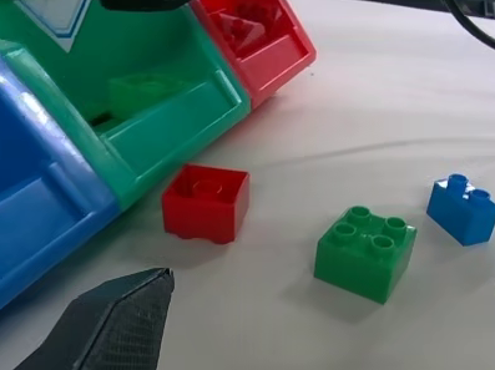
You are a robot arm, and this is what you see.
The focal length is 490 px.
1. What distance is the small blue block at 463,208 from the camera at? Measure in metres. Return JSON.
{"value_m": 0.232}
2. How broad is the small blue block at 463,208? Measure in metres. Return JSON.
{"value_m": 0.025}
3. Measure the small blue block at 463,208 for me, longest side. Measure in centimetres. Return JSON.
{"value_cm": 3.7}
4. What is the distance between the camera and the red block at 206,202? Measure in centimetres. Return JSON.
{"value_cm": 21.0}
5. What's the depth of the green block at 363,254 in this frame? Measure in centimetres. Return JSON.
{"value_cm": 19.4}
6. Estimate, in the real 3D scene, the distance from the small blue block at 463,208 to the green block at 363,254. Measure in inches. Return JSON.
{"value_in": 2.7}
